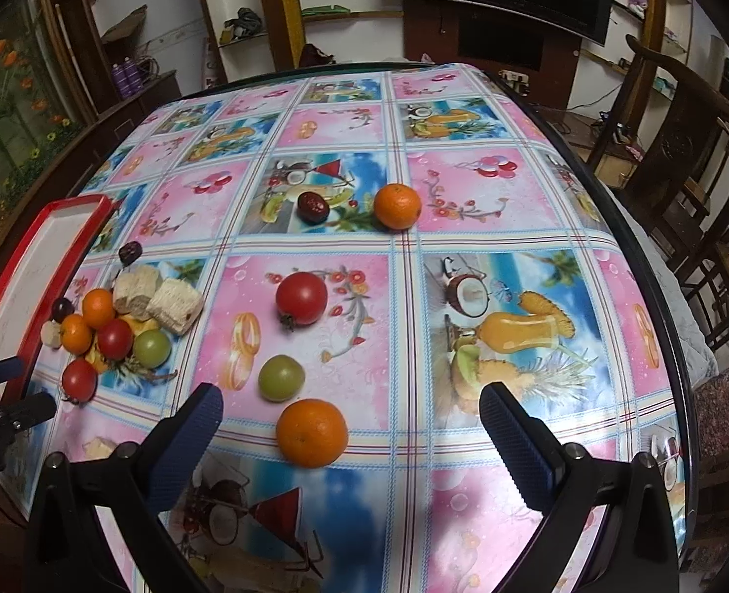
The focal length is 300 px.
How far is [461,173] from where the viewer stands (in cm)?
26.0

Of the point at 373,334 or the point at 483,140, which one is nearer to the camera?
the point at 373,334

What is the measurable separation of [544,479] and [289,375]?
4.97 inches

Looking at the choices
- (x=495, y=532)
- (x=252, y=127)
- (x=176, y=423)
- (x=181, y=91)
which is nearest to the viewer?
(x=176, y=423)

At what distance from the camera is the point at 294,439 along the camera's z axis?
0.411 ft

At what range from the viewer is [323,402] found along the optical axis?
137 mm

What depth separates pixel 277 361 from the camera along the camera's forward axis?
0.503 ft

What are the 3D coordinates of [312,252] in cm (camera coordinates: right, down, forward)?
(-3.8, -3.2, 21.9)

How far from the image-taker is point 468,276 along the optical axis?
199 millimetres

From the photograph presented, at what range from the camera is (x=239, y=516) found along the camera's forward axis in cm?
12.1

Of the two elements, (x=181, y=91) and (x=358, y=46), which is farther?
(x=181, y=91)

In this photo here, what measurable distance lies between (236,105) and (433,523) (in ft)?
1.97

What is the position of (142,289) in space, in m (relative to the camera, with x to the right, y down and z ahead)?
(-0.159, -0.005, 0.176)

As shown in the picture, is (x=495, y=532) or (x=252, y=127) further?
(x=252, y=127)

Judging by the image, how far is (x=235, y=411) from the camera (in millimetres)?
157

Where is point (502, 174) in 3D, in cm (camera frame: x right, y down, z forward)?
(13.2, -11.6, 25.1)

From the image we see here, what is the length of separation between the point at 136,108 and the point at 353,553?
5.533 feet

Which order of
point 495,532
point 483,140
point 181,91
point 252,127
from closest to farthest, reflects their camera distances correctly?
point 495,532 → point 483,140 → point 252,127 → point 181,91

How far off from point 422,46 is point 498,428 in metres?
1.65

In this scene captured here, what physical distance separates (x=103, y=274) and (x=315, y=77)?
0.51 meters

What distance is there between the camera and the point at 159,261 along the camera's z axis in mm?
225

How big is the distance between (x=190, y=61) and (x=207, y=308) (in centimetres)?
177.8

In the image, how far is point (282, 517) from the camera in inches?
4.81
